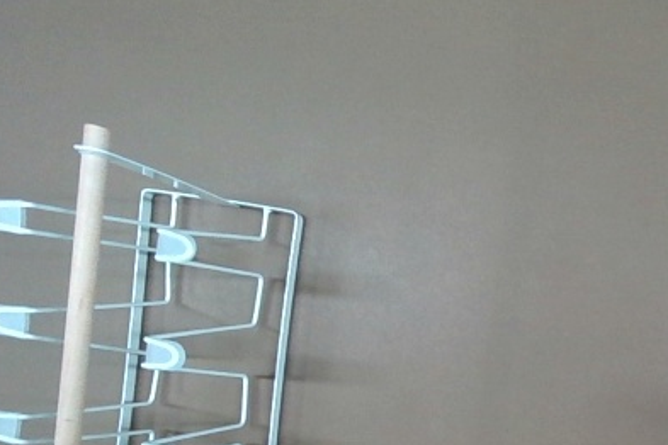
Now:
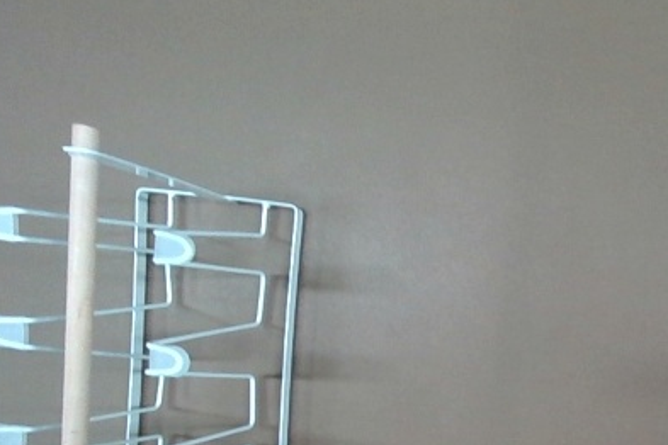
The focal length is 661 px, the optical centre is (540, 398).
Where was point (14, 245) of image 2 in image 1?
[20, 237]
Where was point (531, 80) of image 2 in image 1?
[529, 101]
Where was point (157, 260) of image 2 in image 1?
[158, 258]
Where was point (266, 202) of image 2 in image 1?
[267, 207]
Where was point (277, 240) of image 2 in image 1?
[277, 244]
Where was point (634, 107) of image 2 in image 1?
[628, 131]
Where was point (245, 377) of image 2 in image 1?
[238, 377]
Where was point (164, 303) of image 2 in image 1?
[162, 300]
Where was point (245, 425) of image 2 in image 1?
[236, 423]
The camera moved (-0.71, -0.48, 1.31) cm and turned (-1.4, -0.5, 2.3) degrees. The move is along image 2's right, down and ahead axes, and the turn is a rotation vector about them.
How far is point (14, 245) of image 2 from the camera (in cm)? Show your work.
Match in image 1: (20, 237)
Lens distortion: too large to triangulate
Estimated depth ≈ 54.1 cm
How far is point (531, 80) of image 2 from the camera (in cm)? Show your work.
Match in image 1: (529, 101)
Lens distortion: small
With the camera's turn undone = (529, 101) rotated by (1.4, 0.5, -2.3) degrees = (522, 82)
Shift in x = 522 - 531 = -9 px, too small to triangulate
Estimated depth ≈ 52.5 cm
